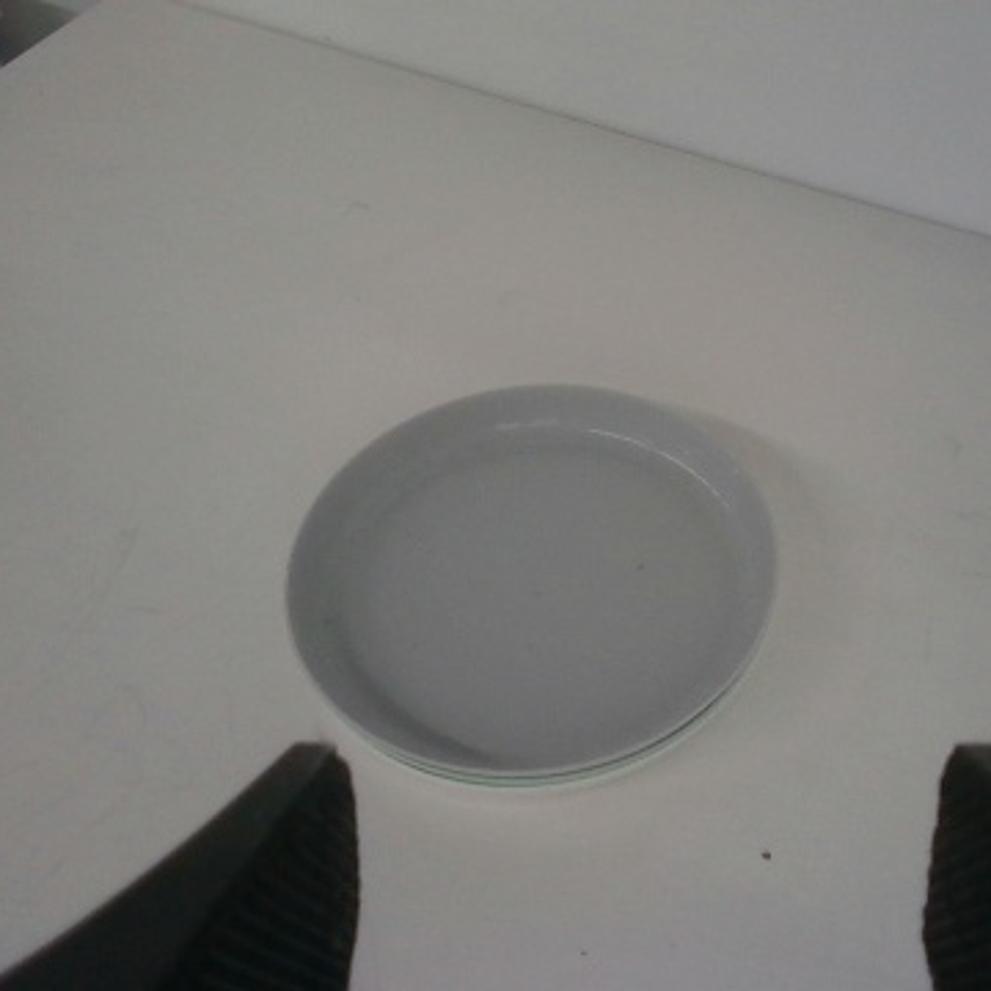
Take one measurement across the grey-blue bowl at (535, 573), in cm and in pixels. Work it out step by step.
True span ≈ 18.9 cm
Edge pixels: (287, 586), (774, 586)
Span in pixels = 774 - 287 = 487 px
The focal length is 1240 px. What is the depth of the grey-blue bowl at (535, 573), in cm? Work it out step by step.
Depth = focal length * true span / span in pixels = 1240 * 18.9 / 487 = 48.1 cm
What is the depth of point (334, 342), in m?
0.602
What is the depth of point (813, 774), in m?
0.449
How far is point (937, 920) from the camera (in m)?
0.116
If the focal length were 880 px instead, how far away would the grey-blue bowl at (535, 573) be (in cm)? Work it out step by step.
Depth = focal length * true span / span in pixels = 880 * 18.9 / 487 = 34.2 cm
